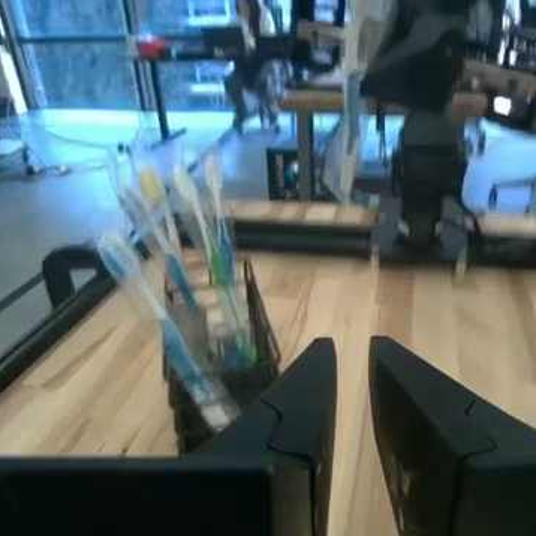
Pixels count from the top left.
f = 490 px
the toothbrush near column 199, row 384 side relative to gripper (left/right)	Left.
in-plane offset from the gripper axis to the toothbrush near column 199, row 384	Left 9 centimetres, then down 13 centimetres.
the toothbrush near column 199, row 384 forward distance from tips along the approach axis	18 centimetres.
